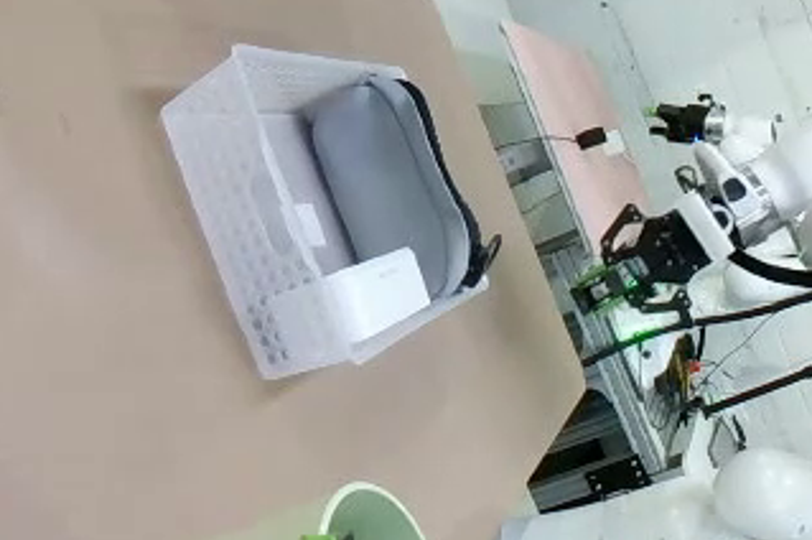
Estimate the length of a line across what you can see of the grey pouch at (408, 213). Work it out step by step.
Actual size ≈ 18.7 cm
Endpoints: (345, 90), (450, 293)
Size in the image = sqrt((450 - 345)^2 + (293 - 90)^2) = 229 px
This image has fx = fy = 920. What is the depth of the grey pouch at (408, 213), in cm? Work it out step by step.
Depth = focal length * actual size / size in the image = 920 * 18.7 / 229 = 75.1 cm
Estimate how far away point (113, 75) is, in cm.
53.0
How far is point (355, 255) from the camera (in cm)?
75.7
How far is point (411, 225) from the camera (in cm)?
73.4
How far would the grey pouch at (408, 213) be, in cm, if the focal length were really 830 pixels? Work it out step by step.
Depth = focal length * actual size / size in the image = 830 * 18.7 / 229 = 67.8 cm
